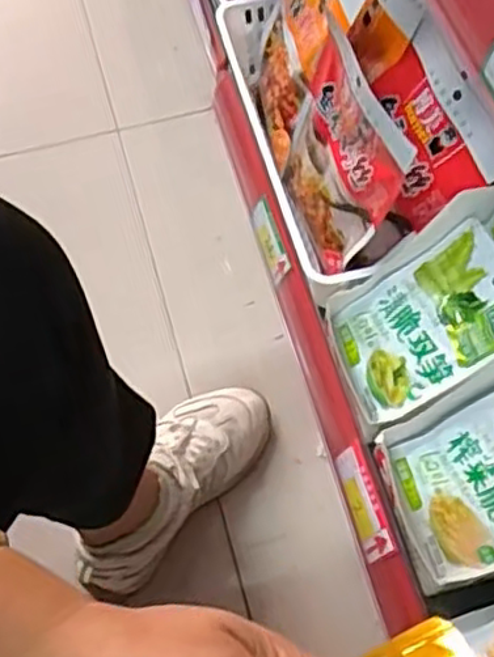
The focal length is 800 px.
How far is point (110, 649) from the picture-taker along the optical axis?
26.4 cm

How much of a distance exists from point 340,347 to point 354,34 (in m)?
0.275

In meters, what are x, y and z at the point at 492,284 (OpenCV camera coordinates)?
(0.176, -0.032, 0.578)

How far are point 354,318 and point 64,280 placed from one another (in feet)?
0.933

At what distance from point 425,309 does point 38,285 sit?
30.2 cm

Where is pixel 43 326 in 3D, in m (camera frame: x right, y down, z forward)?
(-0.114, -0.001, 0.451)

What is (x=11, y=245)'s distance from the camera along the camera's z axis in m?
0.408

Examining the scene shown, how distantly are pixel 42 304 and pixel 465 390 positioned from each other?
0.998 feet

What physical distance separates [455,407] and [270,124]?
1.072ft

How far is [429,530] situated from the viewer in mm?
577

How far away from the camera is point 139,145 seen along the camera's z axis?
107.5 centimetres

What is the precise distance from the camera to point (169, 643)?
0.264 meters

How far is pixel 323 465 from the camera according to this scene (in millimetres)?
810

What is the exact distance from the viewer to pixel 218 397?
2.646 feet

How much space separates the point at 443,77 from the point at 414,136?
4.8 cm

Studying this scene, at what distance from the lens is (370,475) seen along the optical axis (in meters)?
0.619

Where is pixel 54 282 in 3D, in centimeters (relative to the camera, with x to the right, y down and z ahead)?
(-10.4, -2.5, 43.3)

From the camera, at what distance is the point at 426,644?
0.266 m
